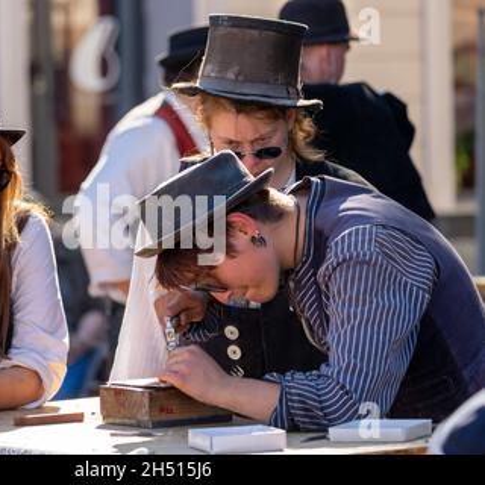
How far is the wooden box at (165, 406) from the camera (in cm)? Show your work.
Edge pixels: (102, 419), (231, 413)
Real span ≈ 28.7 cm
Span in pixels = √((231 - 102)² + (419 - 413)²) = 129 px
Focal length ≈ 3470 px
Distance = focal length × real span / span in pixels = 3470 × 28.7 / 129 = 772.0 cm
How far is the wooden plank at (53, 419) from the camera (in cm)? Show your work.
Edge pixels: (13, 421), (84, 417)
Real span ≈ 16.1 cm
Span in pixels = √((84 - 13)² + (421 - 417)²) = 71 px
Distance = focal length × real span / span in pixels = 3470 × 16.1 / 71 = 786.9 cm
